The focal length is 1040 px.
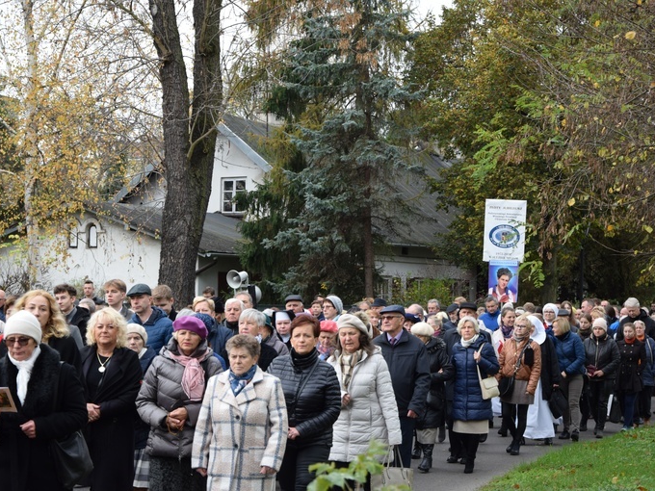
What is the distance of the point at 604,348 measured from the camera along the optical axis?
1740 cm

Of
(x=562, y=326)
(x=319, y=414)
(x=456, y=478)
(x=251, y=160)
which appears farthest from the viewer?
(x=251, y=160)

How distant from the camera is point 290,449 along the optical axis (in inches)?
315

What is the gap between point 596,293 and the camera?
46689 millimetres

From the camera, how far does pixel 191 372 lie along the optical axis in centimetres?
780

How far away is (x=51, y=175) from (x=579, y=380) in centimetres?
1490

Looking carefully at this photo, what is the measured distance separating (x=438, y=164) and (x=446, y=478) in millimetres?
45334

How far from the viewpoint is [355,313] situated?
9835 mm

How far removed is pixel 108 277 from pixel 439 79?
15.6 metres

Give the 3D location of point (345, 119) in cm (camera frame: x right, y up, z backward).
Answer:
(52, 368, -3037)

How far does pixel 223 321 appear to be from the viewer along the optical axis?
14828mm

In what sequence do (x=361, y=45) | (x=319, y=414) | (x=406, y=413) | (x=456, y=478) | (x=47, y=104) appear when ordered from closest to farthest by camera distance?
(x=319, y=414), (x=406, y=413), (x=456, y=478), (x=47, y=104), (x=361, y=45)

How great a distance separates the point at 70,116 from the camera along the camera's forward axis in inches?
742

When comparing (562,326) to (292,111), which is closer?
(562,326)

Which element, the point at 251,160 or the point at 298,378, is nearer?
the point at 298,378

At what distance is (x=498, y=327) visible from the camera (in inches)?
717

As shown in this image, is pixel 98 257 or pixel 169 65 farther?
pixel 98 257

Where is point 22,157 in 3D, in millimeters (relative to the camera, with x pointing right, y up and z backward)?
(-8430, 2437, -28731)

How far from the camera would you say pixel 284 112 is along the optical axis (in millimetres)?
33476

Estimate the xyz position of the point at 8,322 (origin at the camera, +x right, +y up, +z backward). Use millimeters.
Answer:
(-2171, -521, -7066)

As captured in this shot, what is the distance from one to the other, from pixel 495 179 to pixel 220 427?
29221mm

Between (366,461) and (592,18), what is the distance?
1121 cm

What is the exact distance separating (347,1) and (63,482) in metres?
14.3
